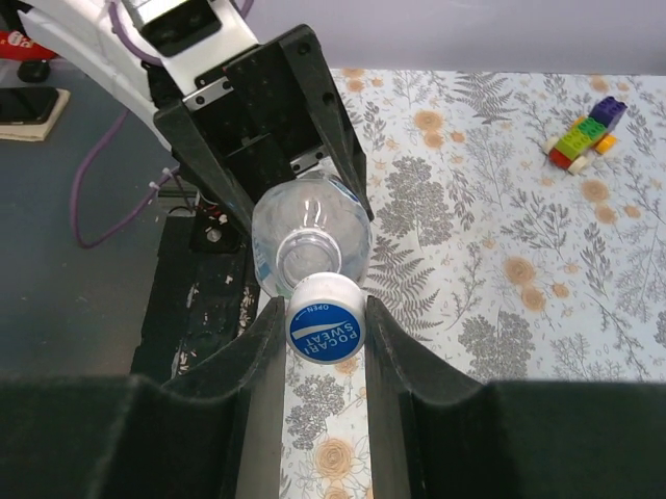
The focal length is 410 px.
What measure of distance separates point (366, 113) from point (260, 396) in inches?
25.41

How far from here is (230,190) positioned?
26.1 cm

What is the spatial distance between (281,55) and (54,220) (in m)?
0.51

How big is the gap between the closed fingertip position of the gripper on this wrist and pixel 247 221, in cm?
12.9

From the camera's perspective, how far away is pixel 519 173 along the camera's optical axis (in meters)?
0.60

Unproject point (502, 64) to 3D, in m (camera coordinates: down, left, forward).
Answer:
(-0.348, -0.310, 0.745)

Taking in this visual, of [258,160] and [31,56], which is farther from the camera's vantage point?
[31,56]

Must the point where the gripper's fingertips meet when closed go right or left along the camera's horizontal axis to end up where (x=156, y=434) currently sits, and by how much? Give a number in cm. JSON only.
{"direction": "left", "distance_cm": 1.6}

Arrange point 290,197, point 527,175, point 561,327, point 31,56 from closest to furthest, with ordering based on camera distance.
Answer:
point 290,197 < point 561,327 < point 527,175 < point 31,56

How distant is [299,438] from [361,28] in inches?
25.54

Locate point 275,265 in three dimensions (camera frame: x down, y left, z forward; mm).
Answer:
(6, 28, 199)

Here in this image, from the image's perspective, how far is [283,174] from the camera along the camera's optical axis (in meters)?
0.31

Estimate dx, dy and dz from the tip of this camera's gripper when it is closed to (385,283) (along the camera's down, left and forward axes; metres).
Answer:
(0.019, -0.069, 0.382)

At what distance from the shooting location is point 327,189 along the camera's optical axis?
0.678ft

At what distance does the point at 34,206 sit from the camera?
0.61 m

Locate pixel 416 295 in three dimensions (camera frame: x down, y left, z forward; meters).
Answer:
(0.053, -0.106, 0.522)

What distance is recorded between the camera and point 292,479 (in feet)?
1.42

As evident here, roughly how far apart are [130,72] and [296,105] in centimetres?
22.1

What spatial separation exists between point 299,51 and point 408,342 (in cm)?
21.0

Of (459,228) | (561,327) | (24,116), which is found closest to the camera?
(561,327)

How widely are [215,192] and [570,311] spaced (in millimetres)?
457

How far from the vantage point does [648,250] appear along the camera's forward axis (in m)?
0.54

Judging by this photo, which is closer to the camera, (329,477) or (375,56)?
(329,477)

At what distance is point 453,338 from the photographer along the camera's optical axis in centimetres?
49.6

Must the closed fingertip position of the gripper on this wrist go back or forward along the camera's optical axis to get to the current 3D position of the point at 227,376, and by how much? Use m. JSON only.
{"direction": "back", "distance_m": 0.072}

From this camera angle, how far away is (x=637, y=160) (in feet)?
1.99

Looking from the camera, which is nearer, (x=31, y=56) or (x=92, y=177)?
(x=92, y=177)
